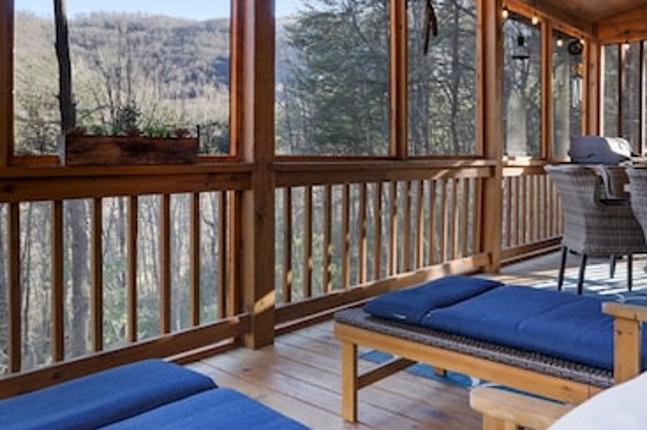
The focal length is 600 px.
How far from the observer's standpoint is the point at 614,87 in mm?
6840

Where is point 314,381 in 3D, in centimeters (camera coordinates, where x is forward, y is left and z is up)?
(276, 4, -74)

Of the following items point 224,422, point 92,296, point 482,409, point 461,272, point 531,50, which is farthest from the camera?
point 531,50

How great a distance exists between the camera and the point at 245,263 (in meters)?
3.26

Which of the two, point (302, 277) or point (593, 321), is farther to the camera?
point (302, 277)

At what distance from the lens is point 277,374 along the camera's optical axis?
9.36 ft

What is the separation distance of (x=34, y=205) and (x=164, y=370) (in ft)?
4.20

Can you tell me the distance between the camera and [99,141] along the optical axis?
99.2 inches

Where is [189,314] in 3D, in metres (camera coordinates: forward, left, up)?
(3.16, 0.68, -0.50)

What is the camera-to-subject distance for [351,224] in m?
4.02

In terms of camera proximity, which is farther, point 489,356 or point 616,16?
point 616,16

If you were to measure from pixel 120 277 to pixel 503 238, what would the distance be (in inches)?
147

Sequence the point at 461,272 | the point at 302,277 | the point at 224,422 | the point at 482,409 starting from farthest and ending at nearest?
the point at 461,272, the point at 302,277, the point at 224,422, the point at 482,409

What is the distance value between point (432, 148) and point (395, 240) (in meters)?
0.88

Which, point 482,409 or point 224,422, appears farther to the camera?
point 224,422

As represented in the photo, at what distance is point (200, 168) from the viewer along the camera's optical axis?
9.66ft

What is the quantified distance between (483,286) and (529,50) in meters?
4.00

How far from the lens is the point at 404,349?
216cm

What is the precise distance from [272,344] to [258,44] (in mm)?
1594

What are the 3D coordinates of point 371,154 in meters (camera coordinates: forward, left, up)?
(4.07, -0.33, 0.42)

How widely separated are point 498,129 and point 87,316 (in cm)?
358

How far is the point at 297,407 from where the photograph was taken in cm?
246

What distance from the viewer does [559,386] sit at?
5.90 ft
